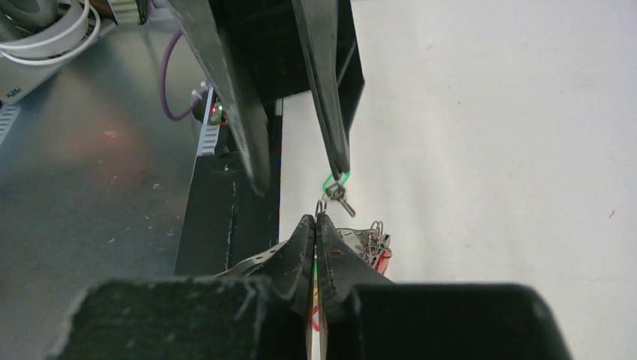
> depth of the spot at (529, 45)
550 millimetres
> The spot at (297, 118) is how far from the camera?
499 millimetres
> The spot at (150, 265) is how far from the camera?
398 millimetres
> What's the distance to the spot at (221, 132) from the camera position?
493 millimetres
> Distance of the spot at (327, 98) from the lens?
133 millimetres
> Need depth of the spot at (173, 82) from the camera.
560 millimetres
